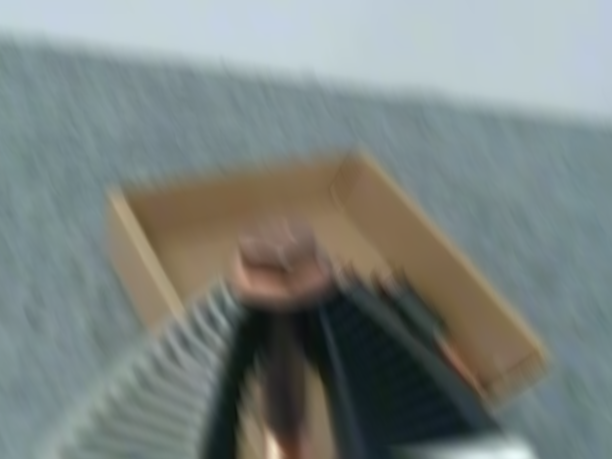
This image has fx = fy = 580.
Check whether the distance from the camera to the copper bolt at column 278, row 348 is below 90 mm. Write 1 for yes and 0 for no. 0
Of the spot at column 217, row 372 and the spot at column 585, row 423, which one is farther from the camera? the spot at column 585, row 423
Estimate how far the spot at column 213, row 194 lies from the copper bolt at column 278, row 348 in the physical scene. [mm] 191 mm
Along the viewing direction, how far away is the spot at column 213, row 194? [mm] 300 mm
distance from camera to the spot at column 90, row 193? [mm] 316 mm
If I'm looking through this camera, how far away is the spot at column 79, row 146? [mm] 342 mm
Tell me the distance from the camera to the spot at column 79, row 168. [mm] 328 mm
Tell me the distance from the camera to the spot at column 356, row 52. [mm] 475 mm
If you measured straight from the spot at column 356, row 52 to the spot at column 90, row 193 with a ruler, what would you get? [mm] 257 mm
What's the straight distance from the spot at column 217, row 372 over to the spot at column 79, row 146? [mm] 281 mm
